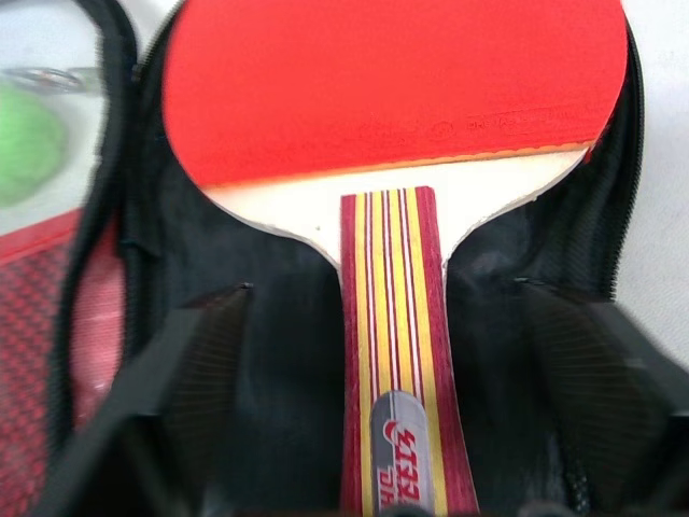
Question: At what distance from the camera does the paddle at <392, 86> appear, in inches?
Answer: About 5.3in

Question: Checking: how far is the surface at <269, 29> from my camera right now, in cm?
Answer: About 15.1cm

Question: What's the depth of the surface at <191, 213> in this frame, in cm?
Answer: About 14.5cm

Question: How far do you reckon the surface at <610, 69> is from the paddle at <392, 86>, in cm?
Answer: About 6.4cm

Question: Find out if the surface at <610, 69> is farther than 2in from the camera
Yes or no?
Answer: Yes

